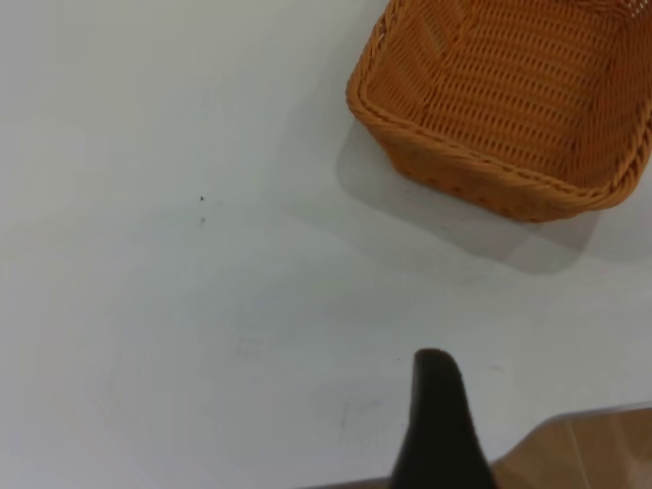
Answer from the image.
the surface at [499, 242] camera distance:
46.6 centimeters.
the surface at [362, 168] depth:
50.3 centimeters.
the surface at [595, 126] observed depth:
48.4 centimeters.
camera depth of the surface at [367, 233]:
47.4 centimeters.
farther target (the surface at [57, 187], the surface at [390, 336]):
The surface at [57, 187].
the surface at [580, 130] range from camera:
49.1 centimeters.
